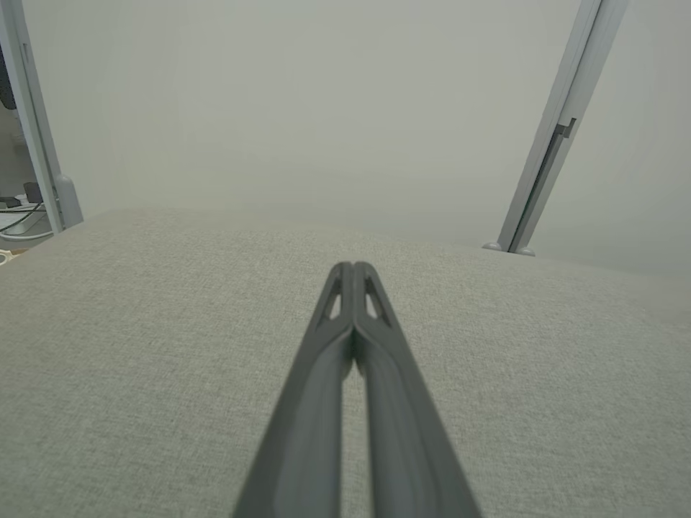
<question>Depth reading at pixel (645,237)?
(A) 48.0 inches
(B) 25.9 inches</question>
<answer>(B)</answer>
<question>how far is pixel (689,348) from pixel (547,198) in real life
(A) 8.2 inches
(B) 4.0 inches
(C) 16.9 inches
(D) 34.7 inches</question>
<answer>(C)</answer>
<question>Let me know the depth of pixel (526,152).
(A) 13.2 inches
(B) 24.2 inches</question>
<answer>(B)</answer>
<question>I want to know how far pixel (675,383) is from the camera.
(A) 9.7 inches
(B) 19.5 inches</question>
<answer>(A)</answer>
